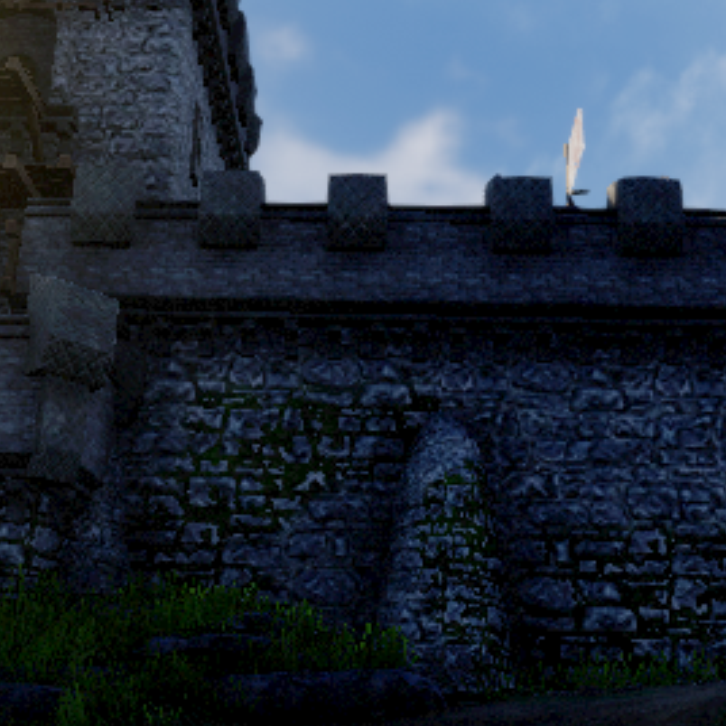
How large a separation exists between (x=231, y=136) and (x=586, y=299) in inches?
686

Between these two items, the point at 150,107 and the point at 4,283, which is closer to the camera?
the point at 4,283

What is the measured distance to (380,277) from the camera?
67.9 ft

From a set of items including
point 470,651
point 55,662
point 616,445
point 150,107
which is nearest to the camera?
point 55,662

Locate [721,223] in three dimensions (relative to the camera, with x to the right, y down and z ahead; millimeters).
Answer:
(8447, -3170, 21220)

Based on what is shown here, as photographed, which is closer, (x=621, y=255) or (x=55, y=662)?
(x=55, y=662)

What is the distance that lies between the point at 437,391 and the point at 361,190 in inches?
198

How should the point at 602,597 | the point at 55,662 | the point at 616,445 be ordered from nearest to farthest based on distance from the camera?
the point at 55,662 < the point at 602,597 < the point at 616,445

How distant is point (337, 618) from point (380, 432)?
4.34m

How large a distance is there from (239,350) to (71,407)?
15.8 ft

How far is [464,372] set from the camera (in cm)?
2035

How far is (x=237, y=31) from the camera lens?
31.5 meters

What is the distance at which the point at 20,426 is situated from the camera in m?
16.3

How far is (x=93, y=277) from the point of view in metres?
20.6

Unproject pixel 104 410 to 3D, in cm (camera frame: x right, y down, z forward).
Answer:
(-560, 109, 1860)

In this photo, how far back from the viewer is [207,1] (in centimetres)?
2756

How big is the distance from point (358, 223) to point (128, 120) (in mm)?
8457

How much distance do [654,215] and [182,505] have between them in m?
12.7

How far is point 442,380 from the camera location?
20.3 meters

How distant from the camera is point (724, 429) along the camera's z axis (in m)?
19.9

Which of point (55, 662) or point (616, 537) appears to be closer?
point (55, 662)

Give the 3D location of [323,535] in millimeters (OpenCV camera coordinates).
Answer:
(-877, 3863, 18872)

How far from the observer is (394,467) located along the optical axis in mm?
19483
